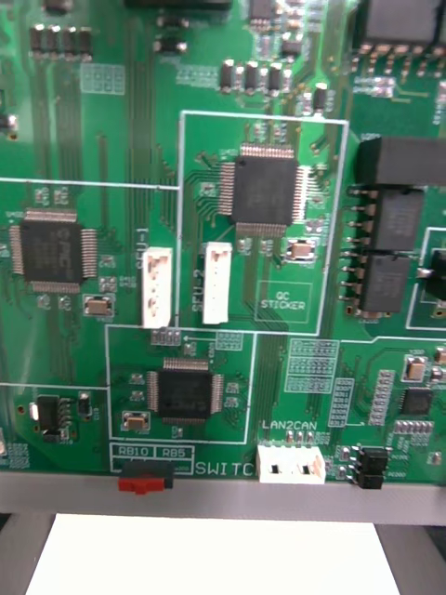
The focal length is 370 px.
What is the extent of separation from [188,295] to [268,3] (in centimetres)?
4.4

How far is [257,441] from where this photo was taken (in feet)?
0.23

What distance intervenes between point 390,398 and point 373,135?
0.153ft

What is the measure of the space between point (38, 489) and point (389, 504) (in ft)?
0.24

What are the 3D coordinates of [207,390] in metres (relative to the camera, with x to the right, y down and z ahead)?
(-0.002, 0.017, 0.066)

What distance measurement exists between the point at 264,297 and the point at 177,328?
16mm

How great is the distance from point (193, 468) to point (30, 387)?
35mm

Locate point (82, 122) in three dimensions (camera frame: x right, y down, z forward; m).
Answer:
(-0.020, -0.026, 0.054)

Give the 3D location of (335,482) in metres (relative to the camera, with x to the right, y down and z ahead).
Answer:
(0.024, 0.038, 0.075)

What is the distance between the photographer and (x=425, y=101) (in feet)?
0.18

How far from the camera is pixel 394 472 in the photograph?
0.243ft

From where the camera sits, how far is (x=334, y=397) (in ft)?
0.23

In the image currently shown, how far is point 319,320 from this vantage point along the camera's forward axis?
6.4 cm

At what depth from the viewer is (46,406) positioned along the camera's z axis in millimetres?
68

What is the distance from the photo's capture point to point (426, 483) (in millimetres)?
75

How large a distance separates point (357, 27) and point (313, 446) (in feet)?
0.23

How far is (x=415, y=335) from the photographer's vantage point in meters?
0.07

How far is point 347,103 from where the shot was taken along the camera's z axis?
5.4 cm
